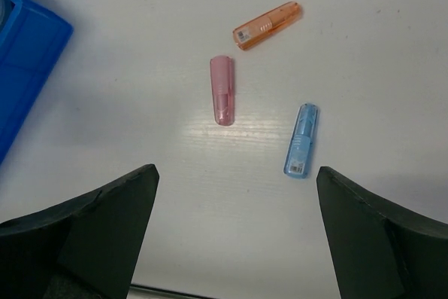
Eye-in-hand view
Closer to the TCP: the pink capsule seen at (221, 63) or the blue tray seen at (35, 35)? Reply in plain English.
The pink capsule is the closer one.

